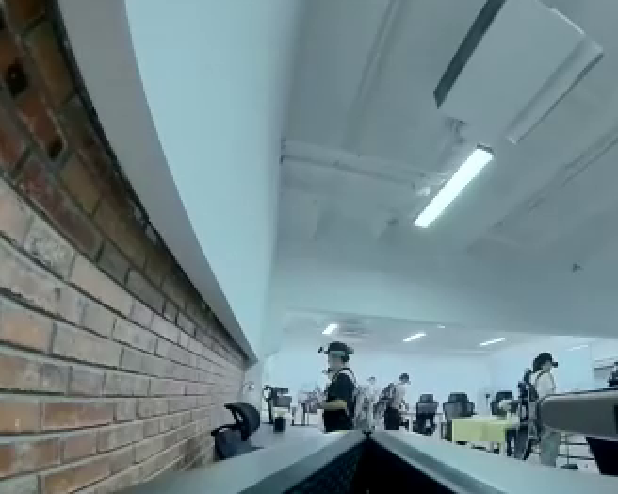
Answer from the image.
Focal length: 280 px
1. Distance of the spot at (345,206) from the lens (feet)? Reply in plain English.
The spot at (345,206) has a depth from the camera of 10.7 feet.
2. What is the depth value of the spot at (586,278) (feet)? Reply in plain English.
From the viewpoint of this photo, the spot at (586,278) is 11.9 feet away.
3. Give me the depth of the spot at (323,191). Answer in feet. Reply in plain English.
The spot at (323,191) sits 10.1 feet from the camera.
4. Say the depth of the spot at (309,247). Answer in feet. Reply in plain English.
The distance from the camera to the spot at (309,247) comes out to 12.6 feet.
